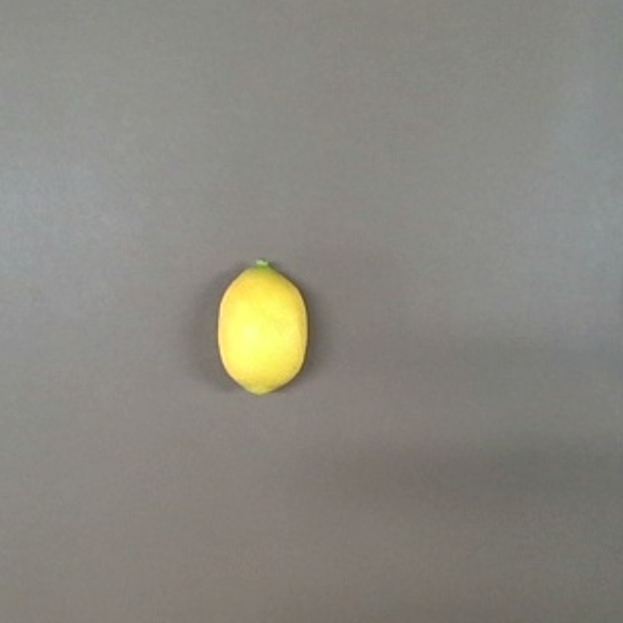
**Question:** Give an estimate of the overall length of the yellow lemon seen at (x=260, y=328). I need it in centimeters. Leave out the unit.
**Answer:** 9

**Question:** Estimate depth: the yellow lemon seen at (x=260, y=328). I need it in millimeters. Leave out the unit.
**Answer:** 516

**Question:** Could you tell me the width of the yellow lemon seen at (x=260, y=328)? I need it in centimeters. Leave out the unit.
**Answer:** 6

